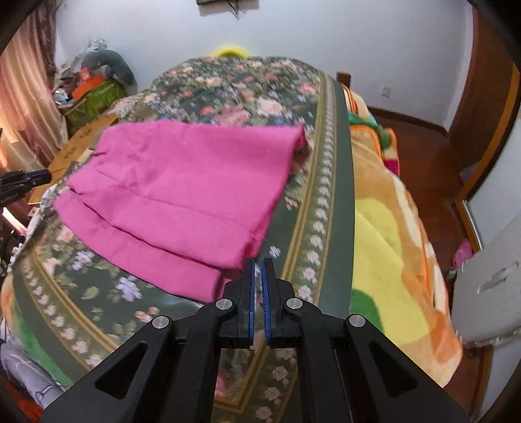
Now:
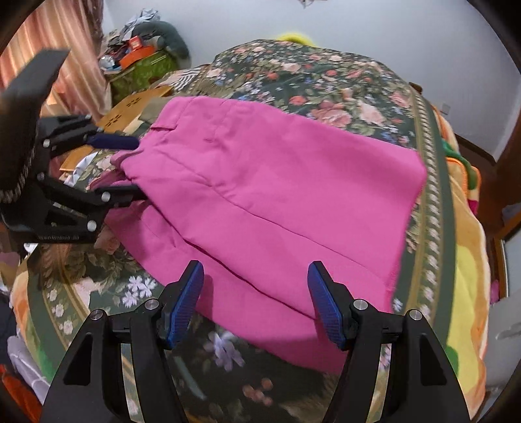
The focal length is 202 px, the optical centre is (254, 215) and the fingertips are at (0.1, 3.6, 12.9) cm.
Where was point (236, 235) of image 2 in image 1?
[139, 214]
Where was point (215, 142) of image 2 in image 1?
[134, 156]
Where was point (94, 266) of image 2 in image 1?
[57, 250]
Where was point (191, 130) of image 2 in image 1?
[117, 151]
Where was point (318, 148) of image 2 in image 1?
[207, 144]
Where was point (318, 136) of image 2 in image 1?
[207, 135]
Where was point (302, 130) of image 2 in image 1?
[195, 134]
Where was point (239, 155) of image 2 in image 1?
[149, 162]
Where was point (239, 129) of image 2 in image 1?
[150, 143]
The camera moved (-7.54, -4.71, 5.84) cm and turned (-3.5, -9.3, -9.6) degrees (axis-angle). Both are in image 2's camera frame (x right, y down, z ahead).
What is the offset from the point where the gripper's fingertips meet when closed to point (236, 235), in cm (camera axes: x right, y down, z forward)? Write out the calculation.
Same point in image 1: (139, 214)
Lens distortion: too large to triangulate
Depth ≈ 14.8 cm
Right of the camera = (x − centre x) × depth / focal length = (236 − 254) × 14.8 / 202 = -1.3 cm
Down from the camera = (y − centre y) × depth / focal length = (235 − 215) × 14.8 / 202 = 1.5 cm
From the fingertips = (right, down, depth) − fingertips = (-1.3, 1.5, 14.8) − (0.1, 3.6, 12.9) = (-1.4, -2.1, 1.9) cm
Between the fingers? no
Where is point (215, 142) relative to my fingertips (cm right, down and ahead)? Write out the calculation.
Same point in image 1: (134, 156)
Lens distortion: too large to triangulate
Depth ≈ 20.8 cm
Right of the camera ≈ -4.4 cm
Down from the camera ≈ -8.0 cm
From the fingertips = (right, down, depth) − fingertips = (-4.4, -8.0, 20.8) − (0.1, 3.6, 12.9) = (-4.5, -11.6, 7.9) cm
Between the fingers? no
